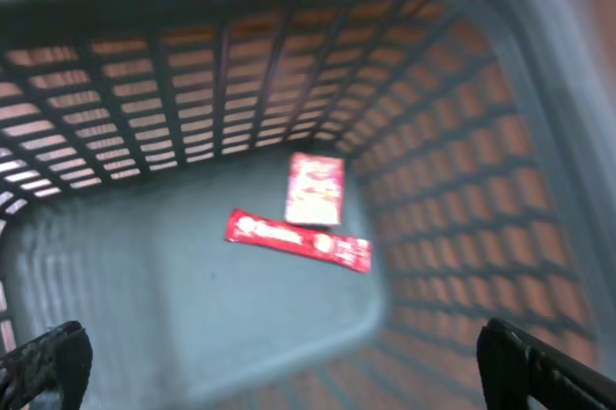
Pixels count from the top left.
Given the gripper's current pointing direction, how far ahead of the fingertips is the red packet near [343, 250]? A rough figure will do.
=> Approximately 27 centimetres.
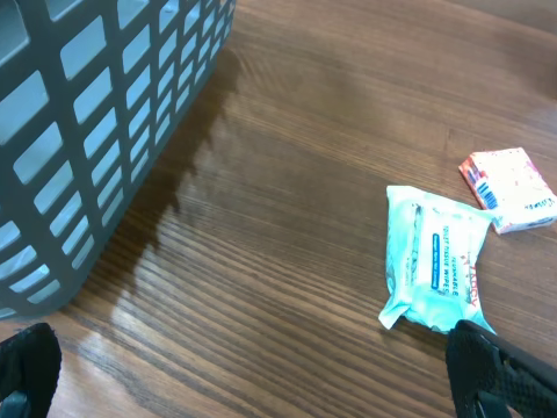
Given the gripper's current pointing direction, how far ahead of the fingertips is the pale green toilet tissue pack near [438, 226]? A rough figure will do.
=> Approximately 17 centimetres.
